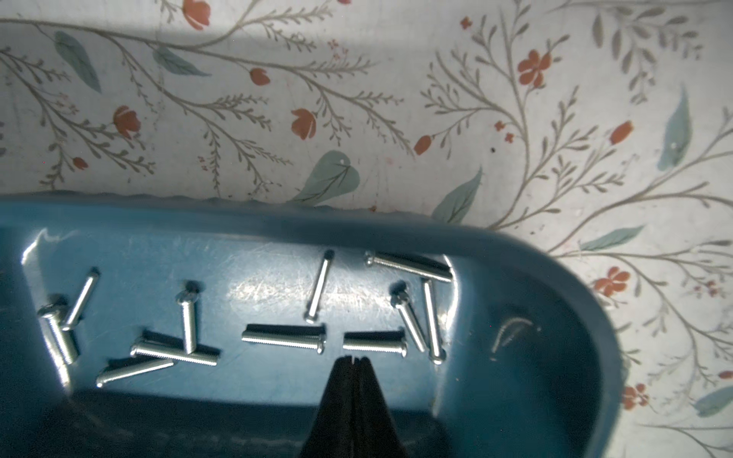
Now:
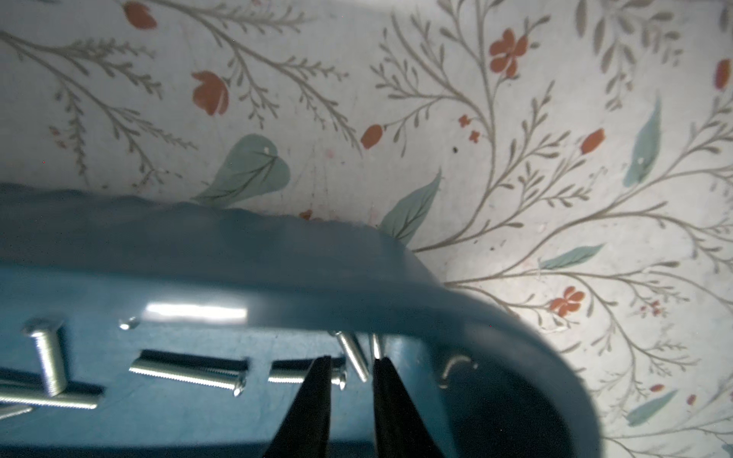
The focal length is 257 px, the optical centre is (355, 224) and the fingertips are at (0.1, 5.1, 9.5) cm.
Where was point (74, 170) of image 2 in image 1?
[211, 185]
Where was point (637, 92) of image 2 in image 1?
[661, 86]
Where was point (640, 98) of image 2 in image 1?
[665, 90]
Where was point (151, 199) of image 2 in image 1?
[259, 201]
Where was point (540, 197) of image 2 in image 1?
[574, 185]
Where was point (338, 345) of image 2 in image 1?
[399, 317]
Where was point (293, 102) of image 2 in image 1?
[362, 124]
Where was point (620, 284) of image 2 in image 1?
[667, 264]
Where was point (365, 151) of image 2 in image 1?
[417, 157]
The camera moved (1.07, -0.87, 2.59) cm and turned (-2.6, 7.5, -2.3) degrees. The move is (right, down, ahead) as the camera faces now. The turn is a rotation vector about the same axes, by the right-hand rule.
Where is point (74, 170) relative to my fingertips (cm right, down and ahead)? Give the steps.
Match in image 1: (211, 185)
Lens distortion: small
With the camera's turn undone = (211, 185) rotated by (2.6, -7.5, 2.3) degrees = (164, 162)
Parallax in x = 164 − 74 = 90 px
Pixels from centre = 164 − 355 = -191 px
Depth = (focal length × move right − pixels from centre × move ahead) ÷ parallax = (257 × 1.07 − (-191) × 2.59) ÷ 90 = (274.99 − (-494.69)) ÷ 90 = 769.68 ÷ 90 = 8.6 cm
Right of the camera = (x − centre x) × depth ÷ focal length = (74 − 355) × 8.6 ÷ 257 = -9.4 cm
Down from the camera = (y − centre y) × depth ÷ focal length = (170 − 224) × 8.6 ÷ 257 = -1.8 cm
Offset = (right, down, depth) − fingertips = (-9.4, -1.8, 8.6) − (0.1, 5.1, 9.5) = (-9.5, -6.9, -0.9) cm
Would the fingertips close on that exact spot? no
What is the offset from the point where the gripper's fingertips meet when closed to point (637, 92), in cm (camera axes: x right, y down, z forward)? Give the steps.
Match in image 1: (661, 86)
Lens distortion: small
With the camera's turn undone = (661, 86) rotated by (2.6, -7.5, 2.3) degrees = (600, 101)
Parallax in x = 600 − 637 = -37 px
Pixels from centre = 600 − 355 = 245 px
Depth = (focal length × move right − pixels from centre × move ahead) ÷ parallax = (257 × 1.07 − 245 × 2.59) ÷ (-37) = (274.99 − 634.55) ÷ (-37) = -359.56 ÷ (-37) = 9.7 cm
Right of the camera ≈ 10.7 cm
Down from the camera ≈ -4.6 cm
Offset = (right, down, depth) − fingertips = (10.7, -4.6, 9.7) − (0.1, 5.1, 9.5) = (10.6, -9.7, 0.2) cm
Would the fingertips close on that exact spot? no
